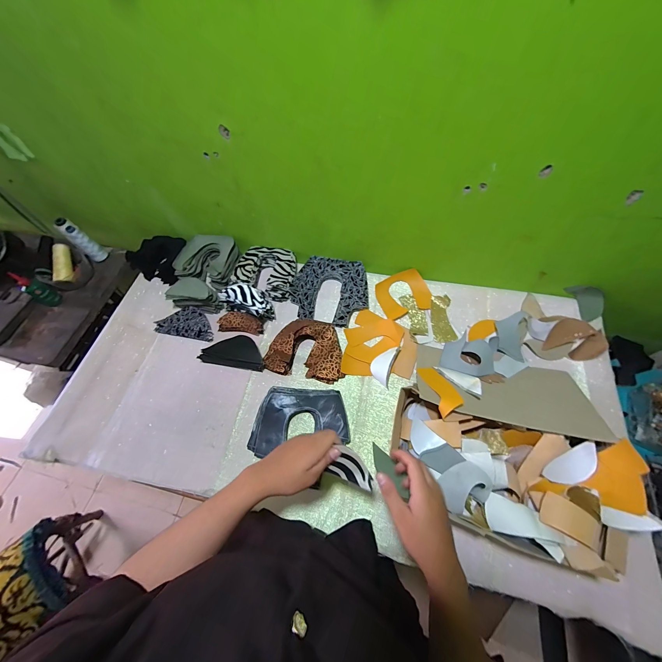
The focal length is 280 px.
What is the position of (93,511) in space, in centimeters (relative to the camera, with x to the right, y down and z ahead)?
(-100.7, 76.6, 117.9)

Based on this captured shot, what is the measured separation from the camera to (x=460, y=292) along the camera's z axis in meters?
0.718

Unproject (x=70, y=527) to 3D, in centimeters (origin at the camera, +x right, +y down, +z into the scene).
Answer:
(-97.0, 73.1, 103.7)

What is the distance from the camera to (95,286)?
0.830 meters

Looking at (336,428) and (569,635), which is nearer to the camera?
(336,428)

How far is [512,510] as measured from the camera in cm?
42.1

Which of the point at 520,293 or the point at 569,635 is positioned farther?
the point at 569,635

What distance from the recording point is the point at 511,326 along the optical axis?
25.35 inches

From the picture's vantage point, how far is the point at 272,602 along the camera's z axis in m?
0.221

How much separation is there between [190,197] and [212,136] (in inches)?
7.69

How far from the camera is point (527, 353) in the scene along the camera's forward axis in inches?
24.78

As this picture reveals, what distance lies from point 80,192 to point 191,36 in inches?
23.96

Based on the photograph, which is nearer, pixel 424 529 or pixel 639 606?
pixel 424 529

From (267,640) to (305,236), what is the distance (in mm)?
702

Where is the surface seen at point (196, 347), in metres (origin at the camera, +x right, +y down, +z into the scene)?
(-0.335, 0.040, 0.690)

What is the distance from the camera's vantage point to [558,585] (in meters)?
0.449

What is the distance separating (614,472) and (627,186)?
1.508 feet

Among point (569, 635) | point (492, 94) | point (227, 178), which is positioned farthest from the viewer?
point (569, 635)

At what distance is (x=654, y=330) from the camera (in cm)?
71.1

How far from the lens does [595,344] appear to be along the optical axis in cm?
60.6

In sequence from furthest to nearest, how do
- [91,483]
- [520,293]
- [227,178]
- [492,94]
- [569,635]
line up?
[91,483], [569,635], [520,293], [227,178], [492,94]

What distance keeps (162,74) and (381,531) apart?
2.852 ft

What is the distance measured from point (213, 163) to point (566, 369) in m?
0.875
